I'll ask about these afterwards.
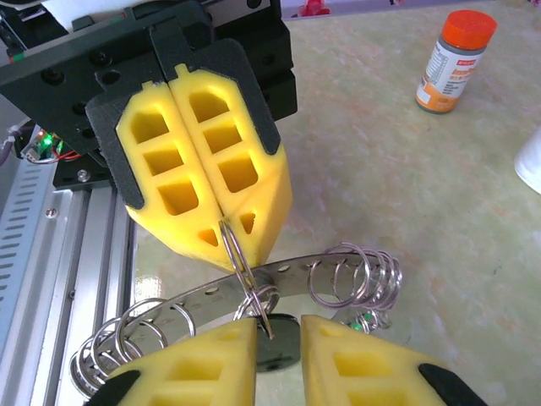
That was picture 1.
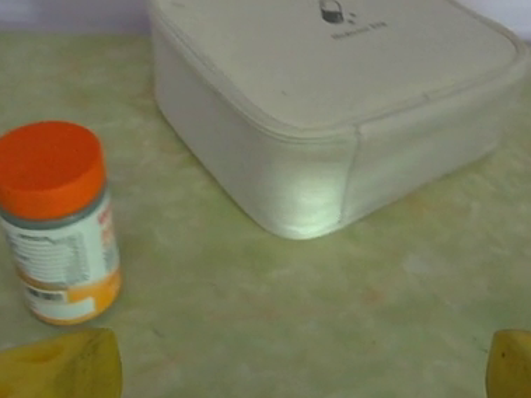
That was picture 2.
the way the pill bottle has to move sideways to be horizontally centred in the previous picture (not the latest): left.
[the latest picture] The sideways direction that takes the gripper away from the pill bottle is right.
